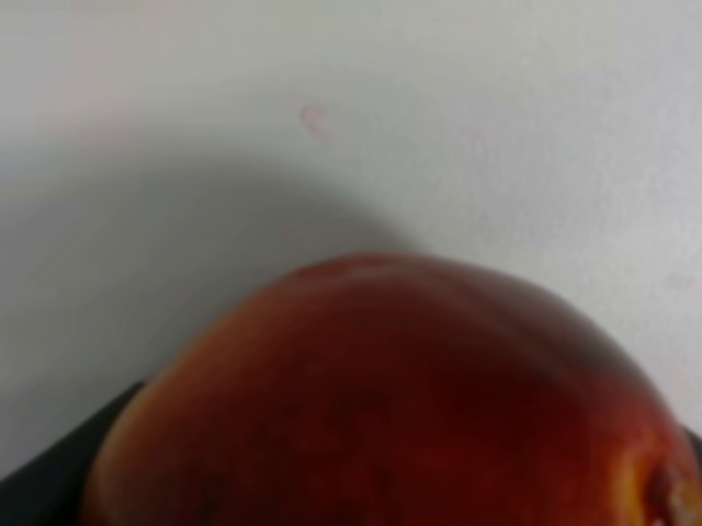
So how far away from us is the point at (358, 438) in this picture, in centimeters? 7.5
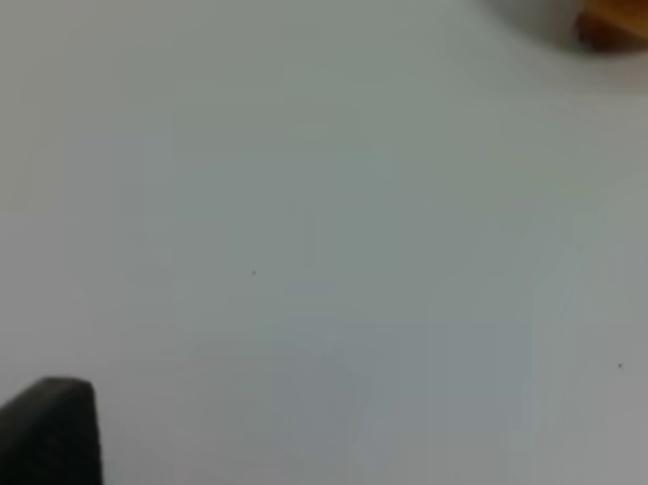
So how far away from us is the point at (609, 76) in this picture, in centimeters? 40.2
